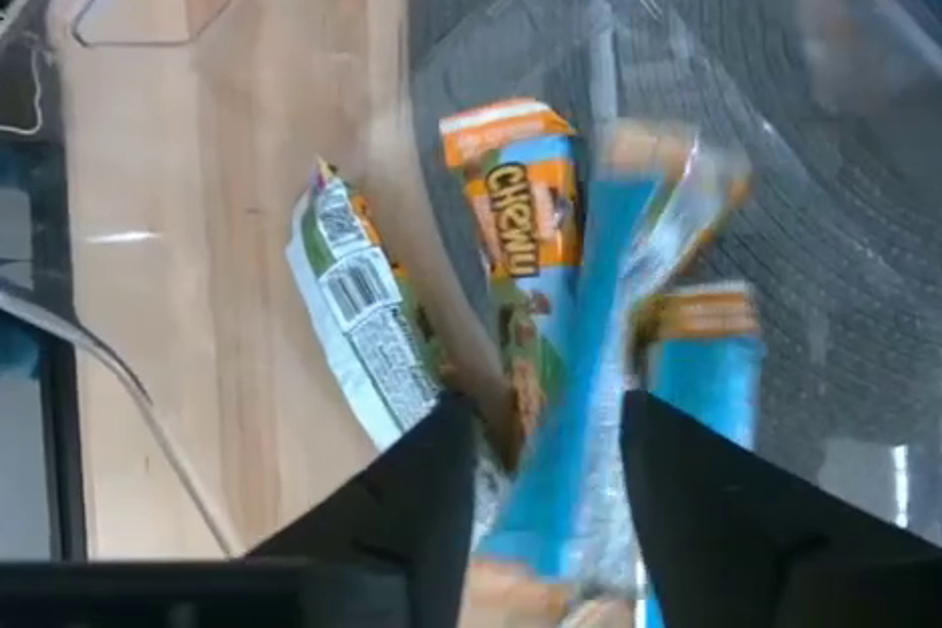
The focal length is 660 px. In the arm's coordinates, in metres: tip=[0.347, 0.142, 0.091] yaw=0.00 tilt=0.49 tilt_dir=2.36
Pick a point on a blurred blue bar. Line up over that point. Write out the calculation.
Blurred blue bar: pixel (586, 359)
Where the gripper would land: (639, 376)
Offset right in the picture ≈ -0.012 m
Offset up in the picture ≈ 0.006 m
Picture right, in the arm's axes = (cos(yaw), sin(yaw)) = (cos(0.00), sin(0.00)) = (1.000, 0.000)
Picture up, in the arm's axes = (-sin(yaw), cos(yaw)) = (0.000, 1.000)
Move = offset right × picture right + offset up × picture up = -0.012 × (1.000, 0.000) + 0.006 × (0.000, 1.000) = (-0.012, 0.006) m
New position = tip + move = (0.347, 0.142) + (-0.012, 0.006) = (0.335, 0.148) m
Length of the move = √((-0.012)² + 0.006²) = 0.013 m
Lined up before the move (within 0.02 m)? 0.013 < 0.02, so yes
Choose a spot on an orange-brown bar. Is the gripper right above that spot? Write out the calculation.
Orange-brown bar: pixel (510, 210)
Where the gripper would land: (639, 376)
Offset right in the picture ≈ -0.036 m
Offset up in the picture ≈ 0.047 m
Picture right, in the arm's axes = (cos(yaw), sin(yaw)) = (cos(0.00), sin(0.00)) = (1.000, 0.000)
Picture up, in the arm's axes = (-sin(yaw), cos(yaw)) = (0.000, 1.000)
Move = offset right × picture right + offset up × picture up = -0.036 × (1.000, 0.000) + 0.047 × (0.000, 1.000) = (-0.036, 0.047) m
New position = tip + move = (0.347, 0.142) + (-0.036, 0.047) = (0.311, 0.189) m
Length of the move = √((-0.036)² + 0.047²) = 0.059 m
Lined up (within 0.02 m)? 0.059 ≥ 0.02, so no
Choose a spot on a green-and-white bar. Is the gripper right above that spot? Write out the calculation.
Green-and-white bar: pixel (363, 308)
Where the gripper would land: (639, 376)
Offset right in the picture ≈ -0.080 m
Offset up in the picture ≈ 0.019 m
Picture right, in the arm's axes = (cos(yaw), sin(yaw)) = (cos(0.00), sin(0.00)) = (1.000, 0.000)
Picture up, in the arm's axes = (-sin(yaw), cos(yaw)) = (0.000, 1.000)
Move = offset right × picture right + offset up × picture up = -0.080 × (1.000, 0.000) + 0.019 × (0.000, 1.000) = (-0.080, 0.019) m
New position = tip + move = (0.347, 0.142) + (-0.080, 0.019) = (0.267, 0.161) m
Length of the move = √((-0.080)² + 0.019²) = 0.082 m
Lined up (within 0.02 m)? 0.082 ≥ 0.02, so no
